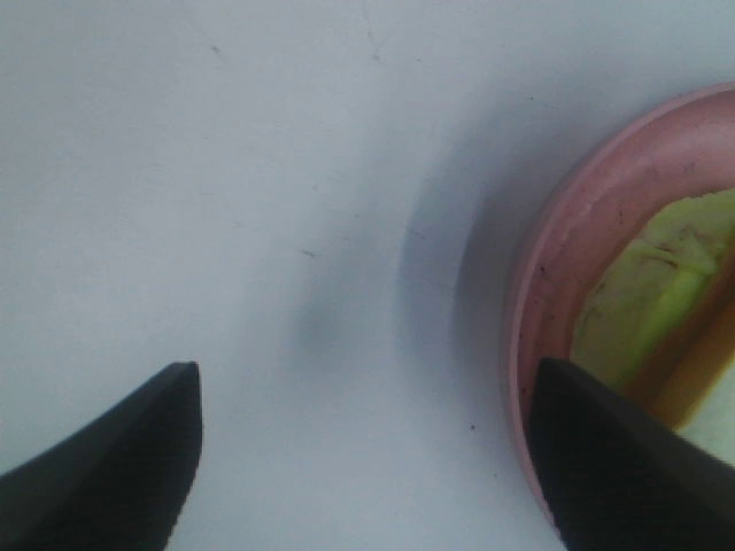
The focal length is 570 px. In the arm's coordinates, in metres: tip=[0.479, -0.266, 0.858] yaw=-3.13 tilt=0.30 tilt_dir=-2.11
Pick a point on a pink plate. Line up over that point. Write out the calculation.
Pink plate: at (674, 154)
Spot straight below the gripper: (318, 302)
Gap right in the image ~ 0.140 m
Gap up in the image ~ 0.058 m
Image right, in the arm's axes = (cos(yaw), sin(yaw)) = (cos(-3.13), sin(-3.13)) = (-1.000, -0.012)
Image up, in the arm's axes = (-sin(yaw), cos(yaw)) = (0.012, -1.000)
Move = gap right * image right + gap up * image up = 0.140 * (-1.000, -0.012) + 0.058 * (0.012, -1.000) = (-0.139, -0.060) m
New position = tip + move = (0.479, -0.266) + (-0.139, -0.060) = (0.340, -0.326) m
Distance to move = sqrt((-0.139)**2 + (-0.060)**2) = 0.151 m
Lined up before moving (within 0.02 m)? 0.151 >= 0.02, so no
